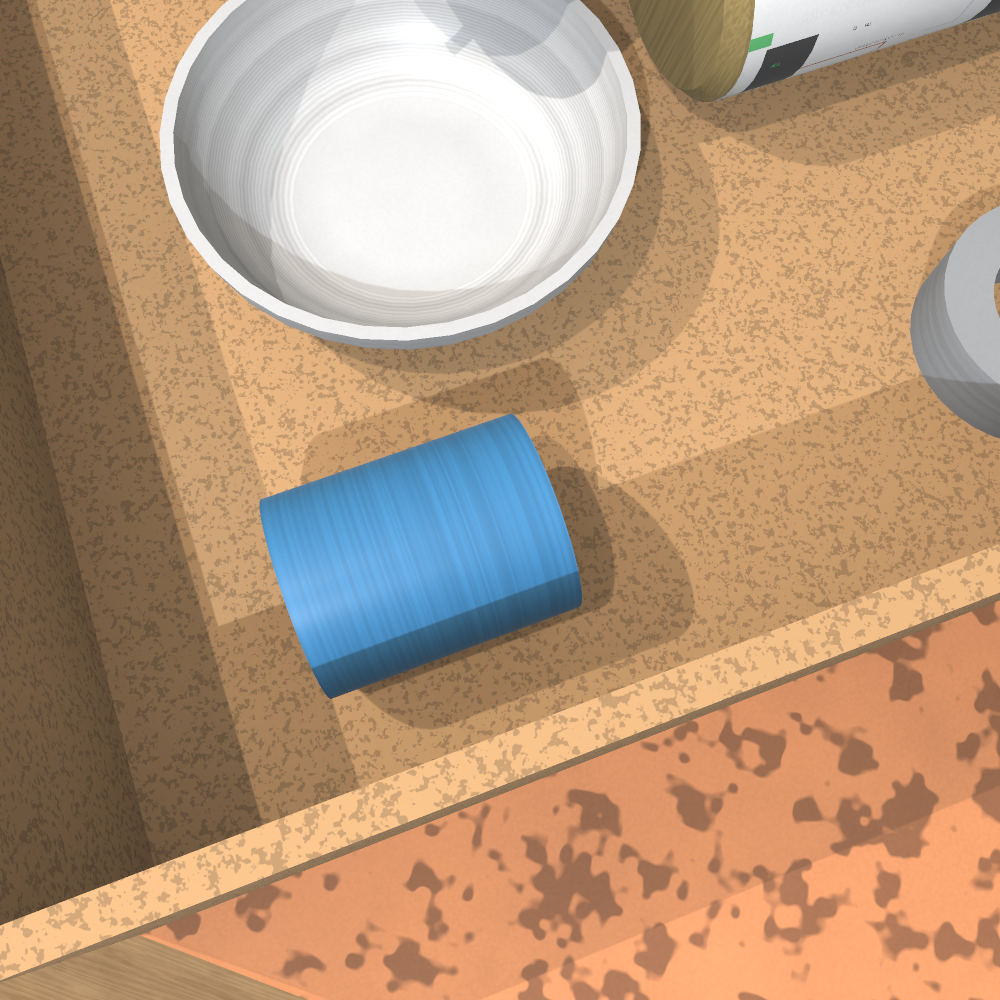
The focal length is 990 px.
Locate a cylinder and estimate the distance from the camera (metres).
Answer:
(421, 554), 0.179 metres

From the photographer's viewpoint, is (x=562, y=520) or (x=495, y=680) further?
(x=495, y=680)

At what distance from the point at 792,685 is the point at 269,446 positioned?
12.9 centimetres

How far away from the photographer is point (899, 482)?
227mm

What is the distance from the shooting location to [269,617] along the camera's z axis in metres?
0.217

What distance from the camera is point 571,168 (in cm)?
24.0

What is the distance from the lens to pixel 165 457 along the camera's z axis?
22.8 centimetres

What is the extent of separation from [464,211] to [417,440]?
6.0 centimetres

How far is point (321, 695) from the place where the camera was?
21.2 cm

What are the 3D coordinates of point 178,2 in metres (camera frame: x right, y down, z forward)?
(-0.086, -0.134, 0.267)

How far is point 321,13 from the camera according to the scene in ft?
0.799

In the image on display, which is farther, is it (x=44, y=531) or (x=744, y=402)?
(x=744, y=402)

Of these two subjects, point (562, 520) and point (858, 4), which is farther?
point (858, 4)

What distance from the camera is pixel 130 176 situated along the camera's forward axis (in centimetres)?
25.1

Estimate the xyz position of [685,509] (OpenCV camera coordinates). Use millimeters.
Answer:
(42, 2, 225)

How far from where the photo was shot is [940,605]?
0.146 metres

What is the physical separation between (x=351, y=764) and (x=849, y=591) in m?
0.115

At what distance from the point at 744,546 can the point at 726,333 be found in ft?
0.173
